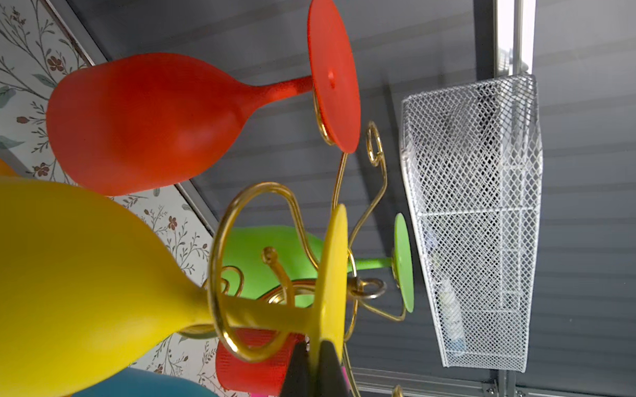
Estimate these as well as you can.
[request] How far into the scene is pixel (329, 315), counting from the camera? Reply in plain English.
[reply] From the lens, pixel (329, 315) is about 11.3 centimetres away.
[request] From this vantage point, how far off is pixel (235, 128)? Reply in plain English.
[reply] The range from the camera to pixel (235, 128) is 20.2 centimetres.
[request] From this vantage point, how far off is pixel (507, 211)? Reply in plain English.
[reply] From the viewpoint of this photo, pixel (507, 211) is 30.9 centimetres away.
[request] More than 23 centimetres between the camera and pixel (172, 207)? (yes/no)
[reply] yes
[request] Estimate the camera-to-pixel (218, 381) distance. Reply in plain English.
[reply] The distance from the camera to pixel (218, 381) is 59.8 centimetres.
